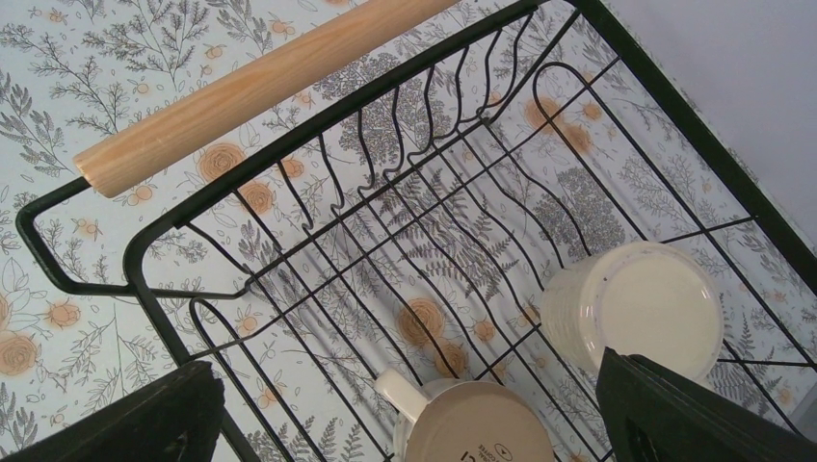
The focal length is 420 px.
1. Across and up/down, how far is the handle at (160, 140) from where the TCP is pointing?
left: 95 millimeters and up: 39 millimeters
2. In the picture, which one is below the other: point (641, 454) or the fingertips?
point (641, 454)
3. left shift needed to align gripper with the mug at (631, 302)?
no
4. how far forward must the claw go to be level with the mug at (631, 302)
about 156 millimeters
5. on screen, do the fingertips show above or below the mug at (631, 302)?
below
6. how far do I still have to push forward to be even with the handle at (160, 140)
about 76 millimeters
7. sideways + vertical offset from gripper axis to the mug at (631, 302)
right: 139 millimeters and down: 84 millimeters
